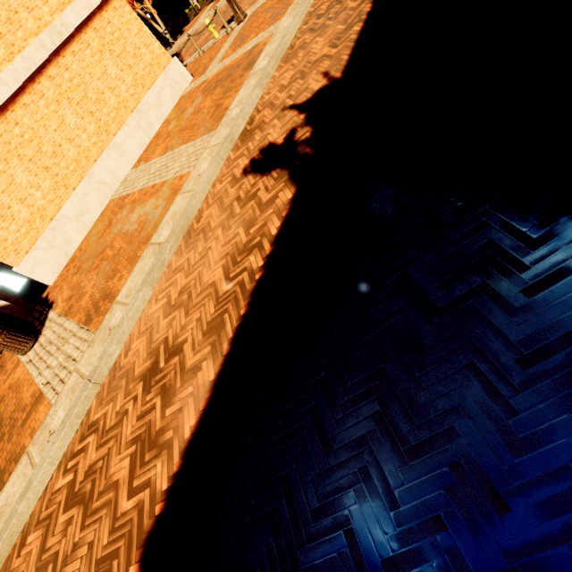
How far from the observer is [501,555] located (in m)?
1.40

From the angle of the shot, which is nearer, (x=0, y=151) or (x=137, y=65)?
(x=0, y=151)

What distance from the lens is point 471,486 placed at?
1.57m

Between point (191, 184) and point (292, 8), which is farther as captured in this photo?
point (292, 8)

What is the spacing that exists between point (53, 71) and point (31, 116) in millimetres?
1551

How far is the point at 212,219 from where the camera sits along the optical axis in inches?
191

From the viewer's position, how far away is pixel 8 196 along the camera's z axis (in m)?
7.71

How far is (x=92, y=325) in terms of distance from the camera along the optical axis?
17.3ft

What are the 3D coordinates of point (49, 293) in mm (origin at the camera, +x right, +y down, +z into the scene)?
(-6722, 216, 8133)

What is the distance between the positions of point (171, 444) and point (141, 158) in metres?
9.75

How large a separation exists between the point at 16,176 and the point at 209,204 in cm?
667

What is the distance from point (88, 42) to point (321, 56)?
26.7 feet

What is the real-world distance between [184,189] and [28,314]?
620 cm

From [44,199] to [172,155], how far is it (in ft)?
13.5

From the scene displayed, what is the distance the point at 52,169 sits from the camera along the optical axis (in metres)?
8.37

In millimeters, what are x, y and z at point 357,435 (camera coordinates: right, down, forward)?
(501, 1055, 2016)

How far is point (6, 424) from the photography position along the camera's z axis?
5371mm

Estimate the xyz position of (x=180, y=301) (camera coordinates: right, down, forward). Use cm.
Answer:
(-153, 23, 418)

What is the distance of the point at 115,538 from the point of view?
2.79m

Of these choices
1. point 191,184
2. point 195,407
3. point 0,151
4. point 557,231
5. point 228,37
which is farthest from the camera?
point 228,37

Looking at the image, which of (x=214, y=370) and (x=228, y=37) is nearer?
(x=214, y=370)

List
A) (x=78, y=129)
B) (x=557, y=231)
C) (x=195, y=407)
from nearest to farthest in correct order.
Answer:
(x=557, y=231), (x=195, y=407), (x=78, y=129)

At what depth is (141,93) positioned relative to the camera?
1009cm
